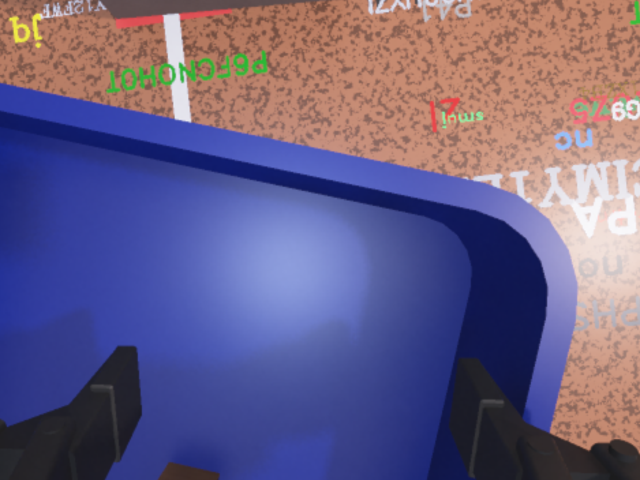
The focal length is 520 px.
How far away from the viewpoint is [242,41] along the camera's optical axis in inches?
7.17

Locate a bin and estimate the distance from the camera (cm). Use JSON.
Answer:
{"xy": [214, 303], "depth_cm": 18.1}

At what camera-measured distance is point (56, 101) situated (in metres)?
0.121

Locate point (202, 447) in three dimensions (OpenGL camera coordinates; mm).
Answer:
(-42, -74, -182)

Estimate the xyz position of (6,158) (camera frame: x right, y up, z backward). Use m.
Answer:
(-0.113, 0.029, -0.180)

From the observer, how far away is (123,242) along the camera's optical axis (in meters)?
0.180

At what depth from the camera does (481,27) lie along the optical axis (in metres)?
0.182

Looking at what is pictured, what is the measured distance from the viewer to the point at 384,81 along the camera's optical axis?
0.183 metres

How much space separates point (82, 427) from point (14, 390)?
105mm

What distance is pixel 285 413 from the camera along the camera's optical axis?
0.597 feet

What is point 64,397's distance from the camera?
18.2 centimetres

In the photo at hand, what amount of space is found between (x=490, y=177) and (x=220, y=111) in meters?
0.097

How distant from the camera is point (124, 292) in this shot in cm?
18.1
